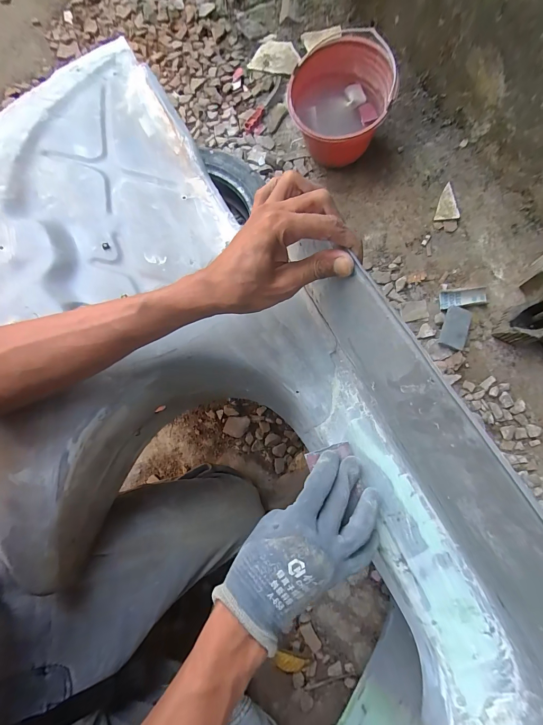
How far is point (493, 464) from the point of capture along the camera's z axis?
22.5cm

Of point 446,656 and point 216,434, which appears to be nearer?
point 446,656

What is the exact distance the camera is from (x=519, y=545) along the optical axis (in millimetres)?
235

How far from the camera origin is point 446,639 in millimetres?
330

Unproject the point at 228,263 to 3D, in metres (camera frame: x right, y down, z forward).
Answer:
(-0.037, -0.086, 0.271)

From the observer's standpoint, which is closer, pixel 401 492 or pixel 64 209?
pixel 401 492

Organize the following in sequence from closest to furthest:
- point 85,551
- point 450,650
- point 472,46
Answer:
point 450,650, point 85,551, point 472,46

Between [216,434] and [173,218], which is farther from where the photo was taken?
[216,434]

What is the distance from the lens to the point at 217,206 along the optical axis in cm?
44.1

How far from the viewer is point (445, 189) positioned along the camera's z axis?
2.626 feet

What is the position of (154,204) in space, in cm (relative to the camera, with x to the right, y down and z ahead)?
(-16.3, -22.0, 43.7)

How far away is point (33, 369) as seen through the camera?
0.890ft

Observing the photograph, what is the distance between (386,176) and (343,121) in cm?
17.8

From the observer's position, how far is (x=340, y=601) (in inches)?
24.33

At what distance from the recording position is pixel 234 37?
1.003m

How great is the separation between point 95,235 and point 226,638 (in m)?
0.467

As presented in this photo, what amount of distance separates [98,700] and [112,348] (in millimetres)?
408

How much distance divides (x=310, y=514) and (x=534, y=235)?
857 mm

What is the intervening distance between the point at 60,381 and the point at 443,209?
911mm

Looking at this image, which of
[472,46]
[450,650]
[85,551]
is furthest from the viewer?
[472,46]

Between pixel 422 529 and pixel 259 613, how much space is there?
194 millimetres

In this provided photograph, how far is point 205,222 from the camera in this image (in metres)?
0.434

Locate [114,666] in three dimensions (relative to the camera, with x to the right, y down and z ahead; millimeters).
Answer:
(-197, 379, 391)
